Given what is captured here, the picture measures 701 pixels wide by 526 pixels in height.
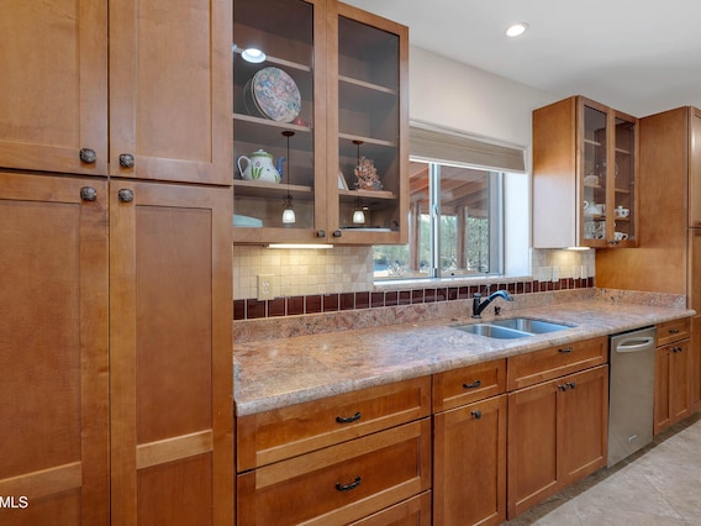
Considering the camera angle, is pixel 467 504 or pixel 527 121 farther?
pixel 527 121

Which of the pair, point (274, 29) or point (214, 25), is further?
point (274, 29)

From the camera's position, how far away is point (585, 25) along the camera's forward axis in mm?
2169

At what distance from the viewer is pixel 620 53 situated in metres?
2.49

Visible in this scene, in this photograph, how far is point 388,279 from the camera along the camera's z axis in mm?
2375

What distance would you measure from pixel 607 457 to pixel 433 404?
4.83 feet

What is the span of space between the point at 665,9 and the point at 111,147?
2743 millimetres

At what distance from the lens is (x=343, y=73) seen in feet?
5.54

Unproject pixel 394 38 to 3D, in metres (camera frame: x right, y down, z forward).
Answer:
(0.21, -1.07, 1.79)

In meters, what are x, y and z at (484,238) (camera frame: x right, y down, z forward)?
(1.03, -0.19, 2.95)

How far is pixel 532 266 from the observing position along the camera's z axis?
2.89m

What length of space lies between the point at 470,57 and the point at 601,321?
6.07 ft

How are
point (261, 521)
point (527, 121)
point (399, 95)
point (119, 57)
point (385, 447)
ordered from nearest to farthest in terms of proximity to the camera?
point (119, 57) → point (261, 521) → point (385, 447) → point (399, 95) → point (527, 121)

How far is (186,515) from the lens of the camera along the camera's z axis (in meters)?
1.01

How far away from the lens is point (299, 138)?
1.58 m

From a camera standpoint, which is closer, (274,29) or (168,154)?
(168,154)

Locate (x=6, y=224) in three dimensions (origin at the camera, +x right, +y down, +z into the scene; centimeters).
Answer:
(-77, -9, 81)

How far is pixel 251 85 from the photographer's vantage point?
5.01 feet

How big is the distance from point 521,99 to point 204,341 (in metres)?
2.89

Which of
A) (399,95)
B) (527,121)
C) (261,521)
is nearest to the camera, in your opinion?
(261,521)

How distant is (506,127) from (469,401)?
2.06 metres

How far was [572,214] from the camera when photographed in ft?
8.85

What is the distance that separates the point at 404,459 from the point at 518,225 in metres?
2.14
